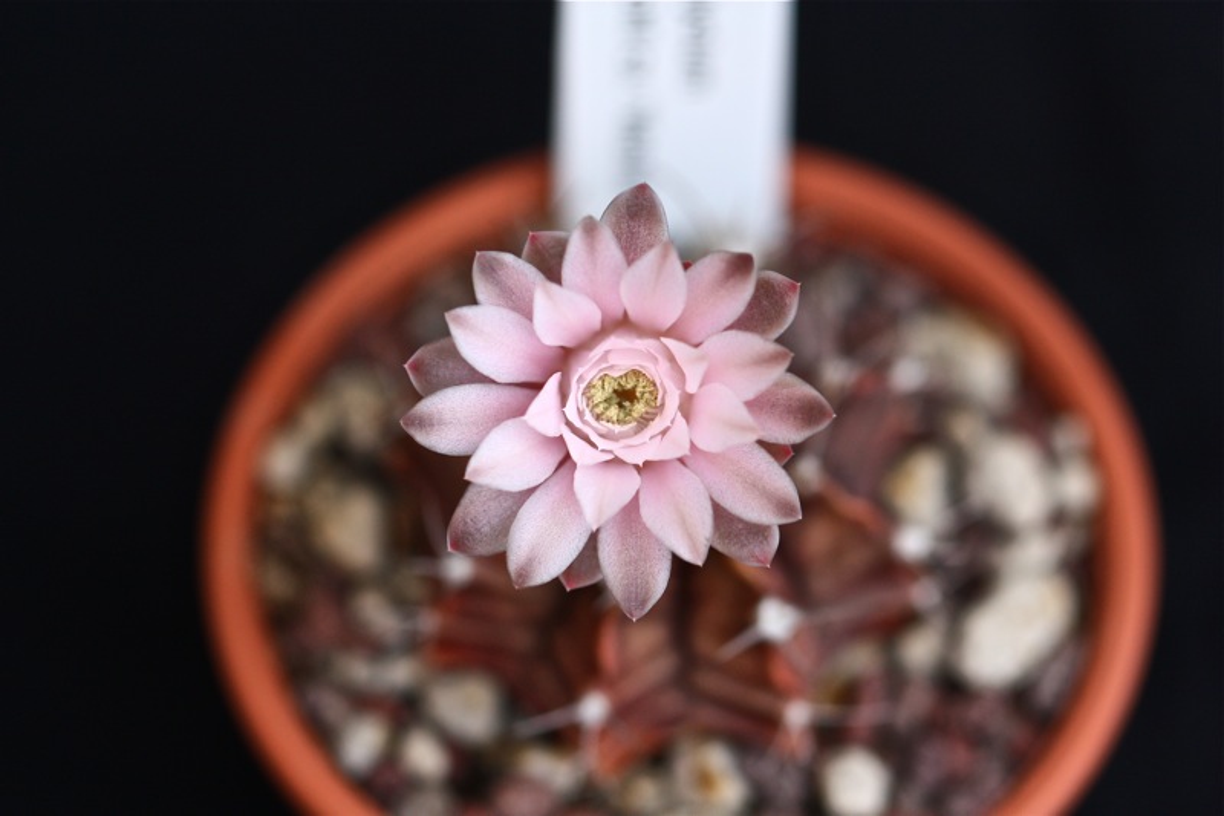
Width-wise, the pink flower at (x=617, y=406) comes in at 1.0 inches.
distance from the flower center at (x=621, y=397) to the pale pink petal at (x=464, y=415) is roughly 0.4 inches
